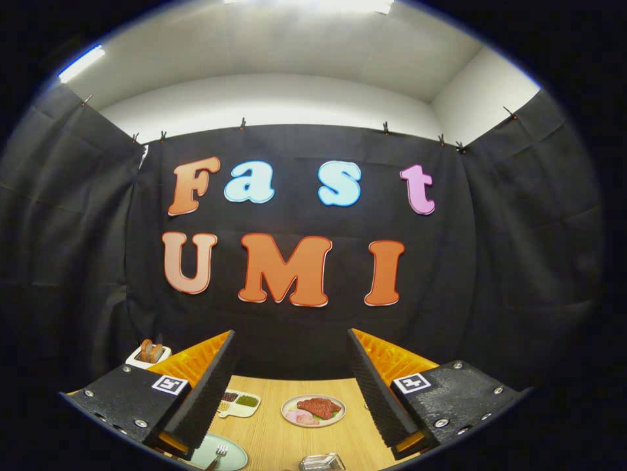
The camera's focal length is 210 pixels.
The 3D distance between point (422, 235) and point (462, 179) comes to 475 millimetres.
The 3D distance between point (236, 211) and point (336, 318) comes to 632 millimetres.
The 3D distance between point (156, 172) and point (326, 364) comes to 1350 millimetres.
